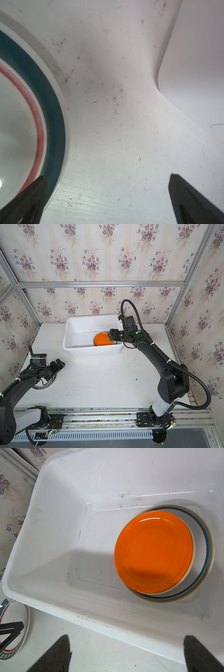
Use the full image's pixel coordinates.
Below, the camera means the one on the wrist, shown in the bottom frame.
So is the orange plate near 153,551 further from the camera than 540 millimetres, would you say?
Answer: No
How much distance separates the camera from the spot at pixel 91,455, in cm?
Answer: 32.6 centimetres
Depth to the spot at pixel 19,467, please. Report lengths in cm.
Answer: 64.8 centimetres
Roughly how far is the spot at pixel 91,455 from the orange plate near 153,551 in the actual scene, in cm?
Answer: 23.2 centimetres
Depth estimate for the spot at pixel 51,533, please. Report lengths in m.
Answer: 0.403 metres
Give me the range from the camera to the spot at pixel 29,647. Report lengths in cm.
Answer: 46.3 centimetres
